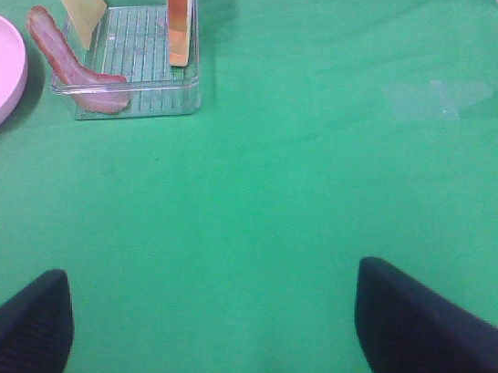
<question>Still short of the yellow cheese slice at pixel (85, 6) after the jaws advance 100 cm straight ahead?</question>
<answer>No.</answer>
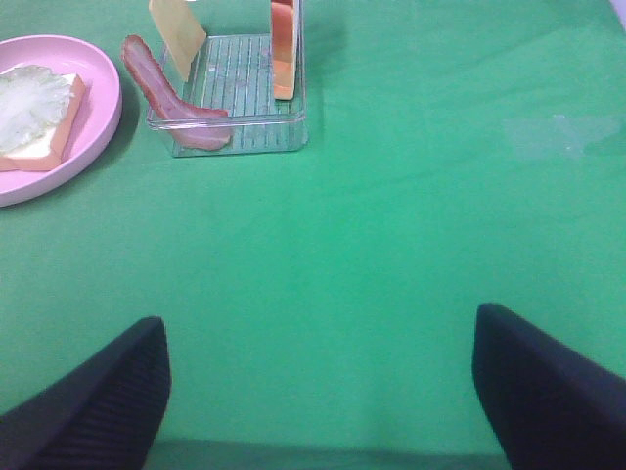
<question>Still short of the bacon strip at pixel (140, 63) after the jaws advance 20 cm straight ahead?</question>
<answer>Yes.</answer>
